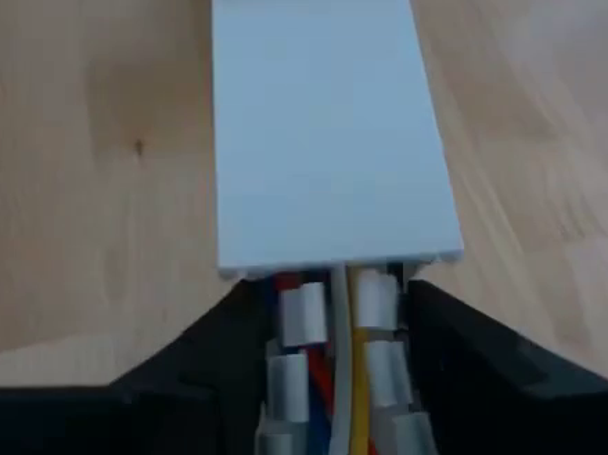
pixel x=564, y=385 depth estimate ... 6.1 cm.
camera range to pixel x=538, y=15 ... 16.8 cm.
range to pixel x=105, y=199 ... 14.2 cm.
pixel x=71, y=133 observed depth ... 14.9 cm.
pixel x=590, y=144 distance from lens ... 15.0 cm.
pixel x=536, y=277 observed depth ... 13.5 cm.
pixel x=50, y=364 distance from viewpoint ... 12.5 cm.
